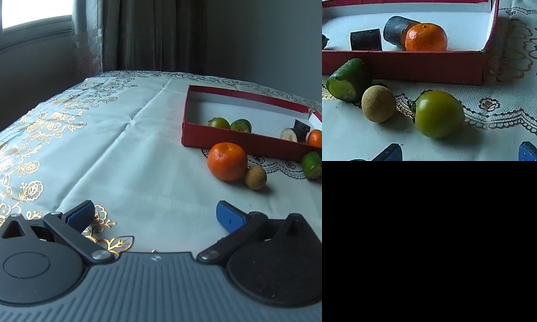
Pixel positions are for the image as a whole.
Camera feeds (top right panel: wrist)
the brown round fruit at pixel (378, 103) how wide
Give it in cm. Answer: Roughly 2.9 centimeters.
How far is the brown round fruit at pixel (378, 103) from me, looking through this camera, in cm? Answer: Roughly 18.0 centimeters.
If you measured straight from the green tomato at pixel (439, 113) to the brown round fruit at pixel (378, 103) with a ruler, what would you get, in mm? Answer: I get 50 millimeters.
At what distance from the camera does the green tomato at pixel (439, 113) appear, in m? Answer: The depth is 0.164 meters.
